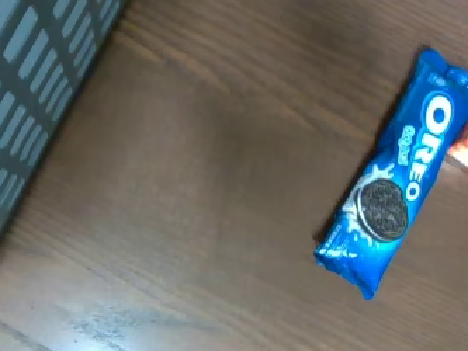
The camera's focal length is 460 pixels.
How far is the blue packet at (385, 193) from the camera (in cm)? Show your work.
Real size ≈ 19.1 cm
Edges: (340, 274), (457, 67)
Size in pixels = √((457 − 340)² + (274 − 67)²) = 238 px
Distance from the camera = focal length × real size / size in pixels = 460 × 19.1 / 238 = 36.9 cm
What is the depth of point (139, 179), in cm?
36.7
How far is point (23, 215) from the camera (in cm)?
36.2
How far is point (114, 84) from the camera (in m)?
0.370
